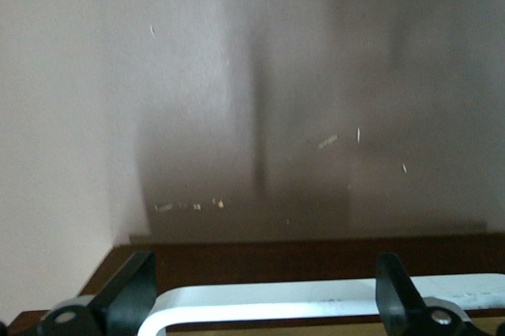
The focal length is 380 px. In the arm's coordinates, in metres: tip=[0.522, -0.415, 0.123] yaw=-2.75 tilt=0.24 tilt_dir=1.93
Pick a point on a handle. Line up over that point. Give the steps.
Handle: pixel (334, 299)
Where the gripper would land: (276, 147)
Gap right in the image ~ 0.030 m
Gap up in the image ~ -0.011 m
Image right, in the arm's axes = (cos(yaw), sin(yaw)) = (cos(-2.75), sin(-2.75)) = (-0.924, -0.382)
Image up, in the arm's axes = (-sin(yaw), cos(yaw)) = (0.382, -0.924)
Move = gap right * image right + gap up * image up = 0.030 * (-0.924, -0.382) + (-0.011) * (0.382, -0.924) = (-0.032, -0.001) m
Target = tip + move = (0.522, -0.415) + (-0.032, -0.001) = (0.490, -0.416) m
Distance to move = sqrt((-0.032)**2 + (-0.001)**2) = 0.032 m
Lined up before moving (within 0.02 m)? 0.032 >= 0.02, so no
